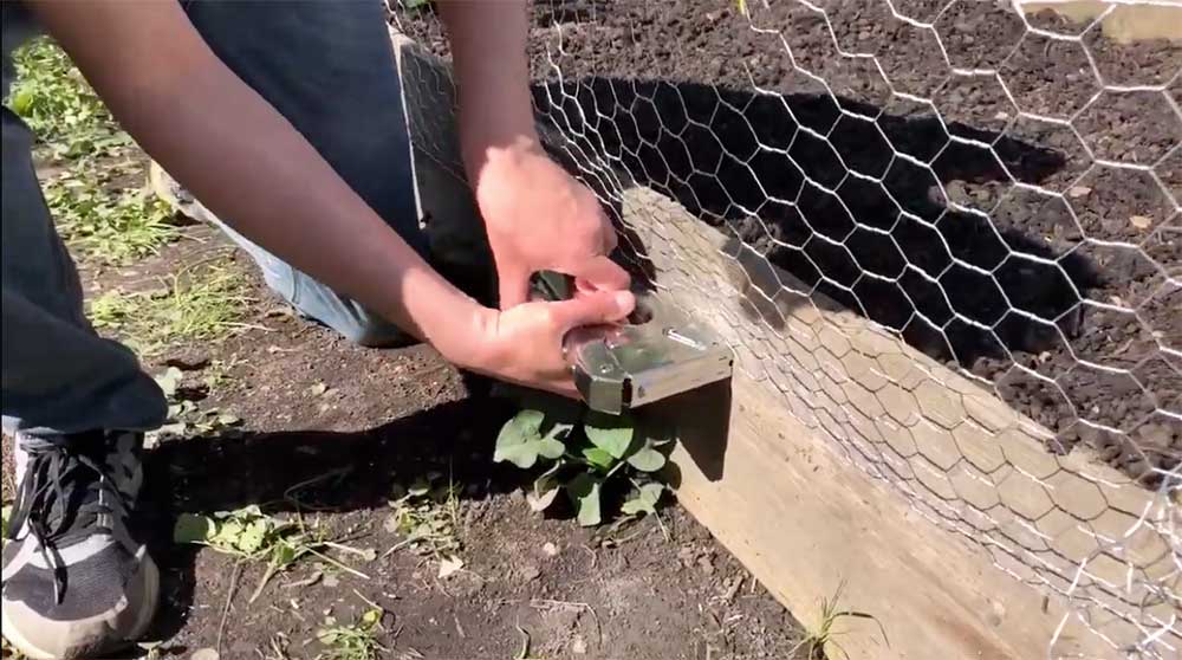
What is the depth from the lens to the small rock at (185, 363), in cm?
147.7
